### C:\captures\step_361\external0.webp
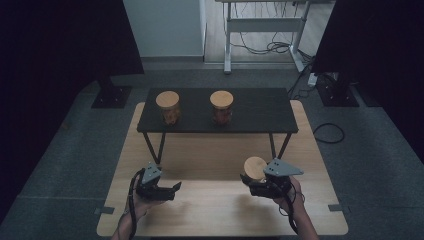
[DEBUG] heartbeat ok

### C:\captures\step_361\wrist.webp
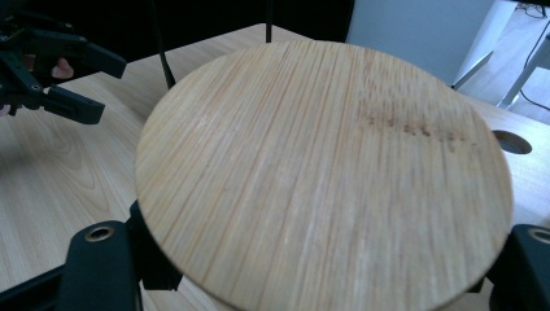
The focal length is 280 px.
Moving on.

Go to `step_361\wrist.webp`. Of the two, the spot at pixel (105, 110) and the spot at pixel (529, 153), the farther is the spot at pixel (105, 110).
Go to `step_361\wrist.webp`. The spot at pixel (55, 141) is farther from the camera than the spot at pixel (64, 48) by 5 cm.
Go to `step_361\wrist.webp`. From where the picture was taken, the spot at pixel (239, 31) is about 60 cm away.
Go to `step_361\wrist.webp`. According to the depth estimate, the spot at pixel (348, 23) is 175 cm from the camera.
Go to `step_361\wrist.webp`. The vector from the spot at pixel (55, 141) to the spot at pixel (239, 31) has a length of 42 cm.
